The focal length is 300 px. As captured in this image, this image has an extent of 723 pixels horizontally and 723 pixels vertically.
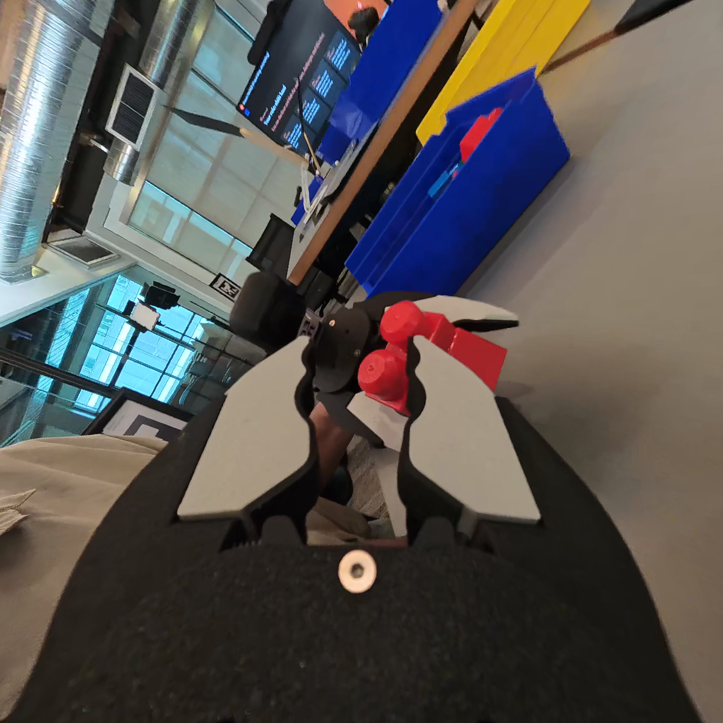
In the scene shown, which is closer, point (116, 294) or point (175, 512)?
point (175, 512)

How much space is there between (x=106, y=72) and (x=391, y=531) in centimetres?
515.9

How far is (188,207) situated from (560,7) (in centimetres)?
529.7

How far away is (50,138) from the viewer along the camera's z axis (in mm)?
2470

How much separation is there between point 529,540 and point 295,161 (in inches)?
51.57

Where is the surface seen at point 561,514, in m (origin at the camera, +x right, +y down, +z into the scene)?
(0.040, 0.031, 0.061)

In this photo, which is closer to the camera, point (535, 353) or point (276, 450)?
point (276, 450)

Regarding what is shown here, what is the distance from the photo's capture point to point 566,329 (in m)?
0.25

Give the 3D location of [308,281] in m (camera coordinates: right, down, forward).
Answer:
(-0.435, -0.650, 2.474)

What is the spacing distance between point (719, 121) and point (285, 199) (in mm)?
5195

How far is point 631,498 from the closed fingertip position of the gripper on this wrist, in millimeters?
179

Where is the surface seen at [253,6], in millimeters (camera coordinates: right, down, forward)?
(-1244, -4097, 3498)

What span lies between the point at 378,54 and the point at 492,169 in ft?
1.95

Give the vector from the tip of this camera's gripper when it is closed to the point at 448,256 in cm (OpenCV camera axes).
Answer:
(10.8, -12.1, 23.2)

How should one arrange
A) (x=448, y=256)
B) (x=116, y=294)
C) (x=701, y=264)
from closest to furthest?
(x=701, y=264), (x=448, y=256), (x=116, y=294)

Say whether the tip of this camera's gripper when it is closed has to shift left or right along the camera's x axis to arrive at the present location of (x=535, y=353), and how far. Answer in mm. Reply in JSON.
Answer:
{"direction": "right", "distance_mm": 154}

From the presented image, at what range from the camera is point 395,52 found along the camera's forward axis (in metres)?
0.68

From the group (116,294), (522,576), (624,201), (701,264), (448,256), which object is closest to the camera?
(522,576)

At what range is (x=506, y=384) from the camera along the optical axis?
0.906 ft

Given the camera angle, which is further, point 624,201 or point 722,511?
point 624,201

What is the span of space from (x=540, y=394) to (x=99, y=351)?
568.7cm

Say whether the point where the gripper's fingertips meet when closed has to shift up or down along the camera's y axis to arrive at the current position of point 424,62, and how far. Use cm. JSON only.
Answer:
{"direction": "up", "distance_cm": 58.6}

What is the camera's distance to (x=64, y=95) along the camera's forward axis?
238.3 cm

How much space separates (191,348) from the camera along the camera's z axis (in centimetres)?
446.0

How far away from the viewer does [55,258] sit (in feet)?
11.46

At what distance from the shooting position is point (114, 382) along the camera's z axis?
14.843 feet

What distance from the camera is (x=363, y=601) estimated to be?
0.05 metres
